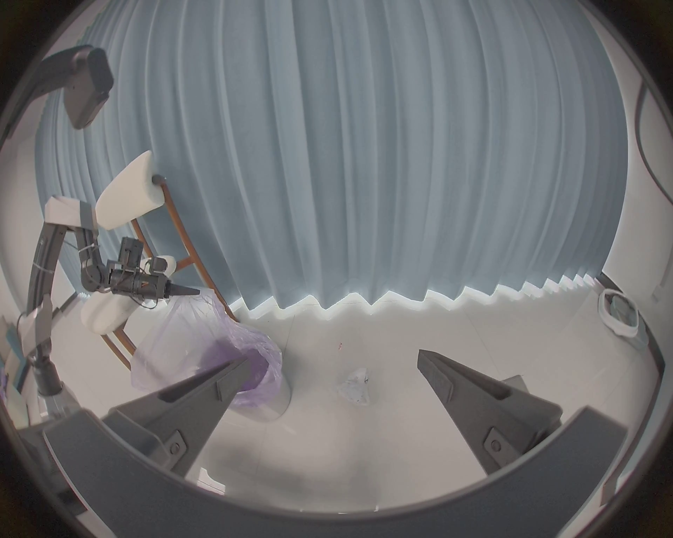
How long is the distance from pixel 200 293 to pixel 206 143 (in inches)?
19.93

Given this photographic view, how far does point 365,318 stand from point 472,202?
0.628 meters

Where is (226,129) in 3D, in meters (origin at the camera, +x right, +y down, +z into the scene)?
(-0.322, -0.415, 0.402)

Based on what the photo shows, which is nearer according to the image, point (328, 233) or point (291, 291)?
point (328, 233)

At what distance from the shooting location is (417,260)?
677 millimetres

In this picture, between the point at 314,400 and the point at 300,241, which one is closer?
the point at 314,400

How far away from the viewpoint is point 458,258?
25.99 inches

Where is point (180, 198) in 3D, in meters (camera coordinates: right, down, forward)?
(-0.620, -0.284, 0.559)

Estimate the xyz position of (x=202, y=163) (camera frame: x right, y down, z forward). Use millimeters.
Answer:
(-455, -363, 477)

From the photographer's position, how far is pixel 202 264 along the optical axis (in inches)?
24.09

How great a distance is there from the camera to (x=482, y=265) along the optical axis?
680 mm

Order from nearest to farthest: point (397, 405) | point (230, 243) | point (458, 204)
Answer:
point (397, 405), point (458, 204), point (230, 243)

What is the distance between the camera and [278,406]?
431 mm

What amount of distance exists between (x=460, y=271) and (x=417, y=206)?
0.359 metres

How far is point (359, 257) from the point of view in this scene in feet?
2.448

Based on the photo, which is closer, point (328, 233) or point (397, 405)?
point (397, 405)

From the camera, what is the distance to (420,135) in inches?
17.25

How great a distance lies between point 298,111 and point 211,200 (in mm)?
423

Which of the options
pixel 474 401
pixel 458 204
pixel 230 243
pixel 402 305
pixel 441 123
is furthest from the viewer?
pixel 402 305

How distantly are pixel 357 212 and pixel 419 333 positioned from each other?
0.531 m

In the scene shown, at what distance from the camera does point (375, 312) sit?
796 millimetres

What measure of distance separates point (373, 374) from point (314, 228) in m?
0.532

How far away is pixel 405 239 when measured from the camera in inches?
26.36
